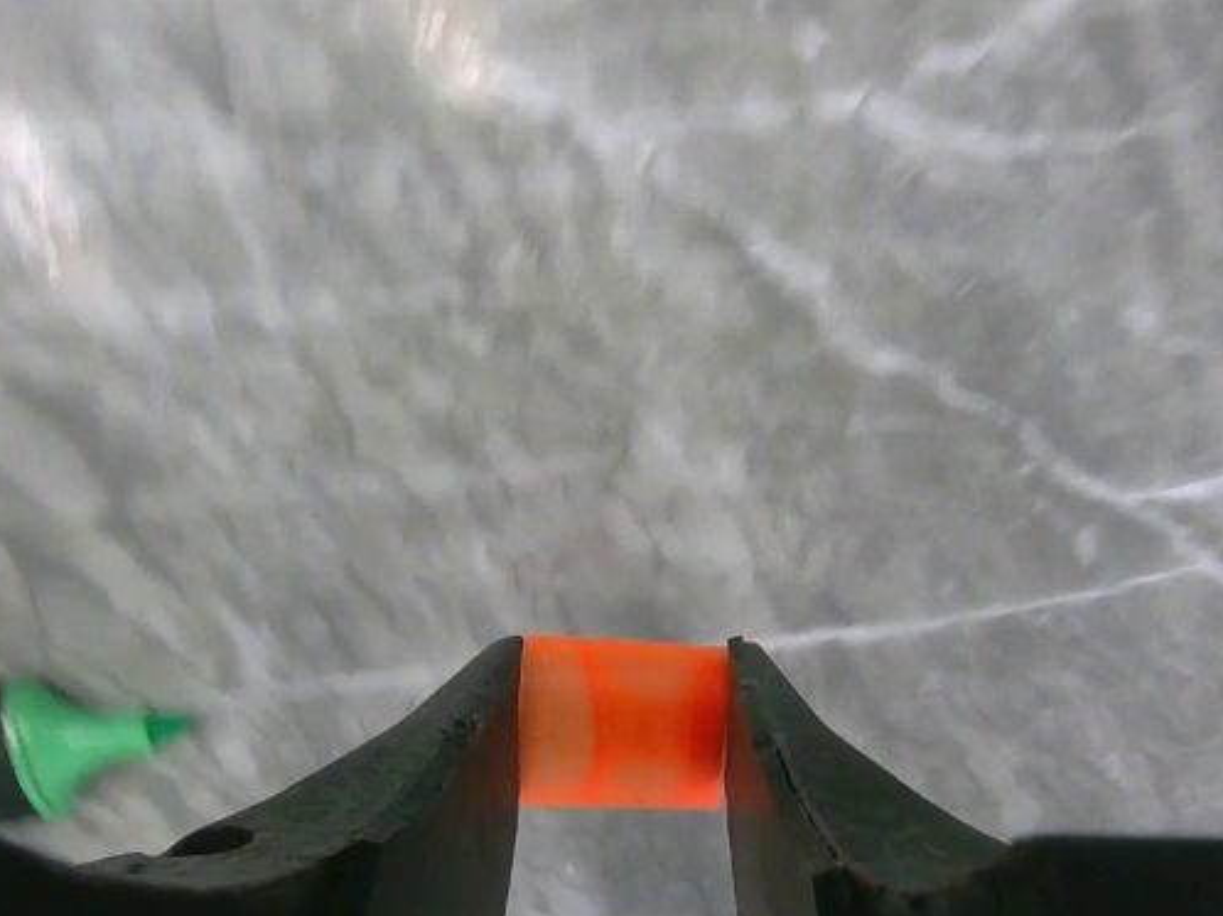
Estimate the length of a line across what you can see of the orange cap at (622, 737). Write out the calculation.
Physical size ≈ 2.5 cm
Opposite edges: (620, 809), (625, 642)
Apparent size = sqrt((625 - 620)^2 + (809 - 642)^2) = 167 px
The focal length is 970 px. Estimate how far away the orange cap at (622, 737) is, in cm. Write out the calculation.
Distance from the camera = focal length * physical size / apparent size = 970 * 2.5 / 167 = 14.5 cm
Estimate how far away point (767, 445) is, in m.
0.20
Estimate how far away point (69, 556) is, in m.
0.18
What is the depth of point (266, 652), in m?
0.19
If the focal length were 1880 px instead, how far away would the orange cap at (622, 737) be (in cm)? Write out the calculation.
Distance from the camera = focal length * physical size / apparent size = 1880 * 2.5 / 167 = 28.1 cm
